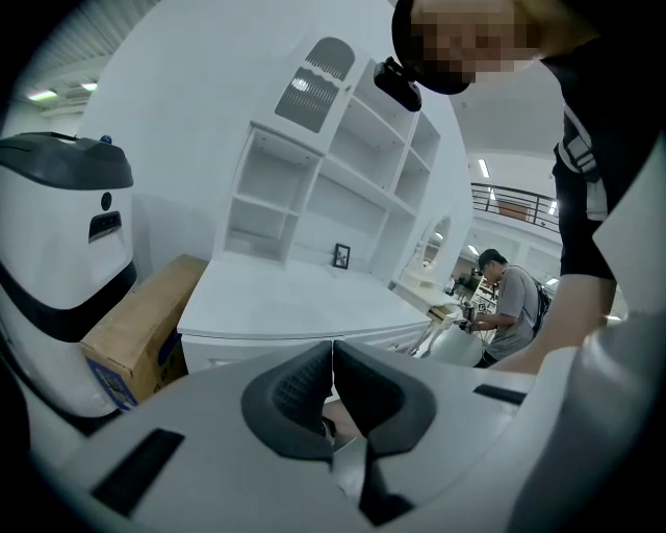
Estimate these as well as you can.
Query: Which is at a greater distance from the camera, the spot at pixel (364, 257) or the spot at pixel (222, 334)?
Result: The spot at pixel (364, 257).
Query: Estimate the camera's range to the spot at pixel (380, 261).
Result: Approx. 118.1 cm.
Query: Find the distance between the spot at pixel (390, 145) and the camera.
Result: Approx. 77.7 cm.
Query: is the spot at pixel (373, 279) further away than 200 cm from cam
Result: No.
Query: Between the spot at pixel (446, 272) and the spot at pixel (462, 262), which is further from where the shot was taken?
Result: The spot at pixel (462, 262).
